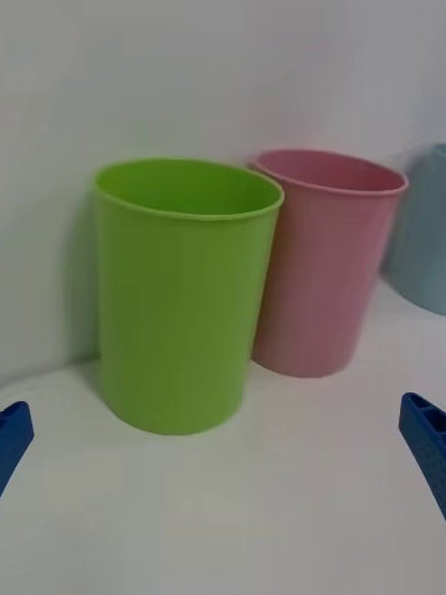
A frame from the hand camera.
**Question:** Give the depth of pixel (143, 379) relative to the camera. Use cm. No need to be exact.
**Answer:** 44 cm

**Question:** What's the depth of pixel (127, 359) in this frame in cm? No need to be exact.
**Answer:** 43 cm

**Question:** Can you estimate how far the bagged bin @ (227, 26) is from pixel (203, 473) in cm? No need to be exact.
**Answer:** bagged bin not visible

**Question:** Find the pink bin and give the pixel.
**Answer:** (324, 258)

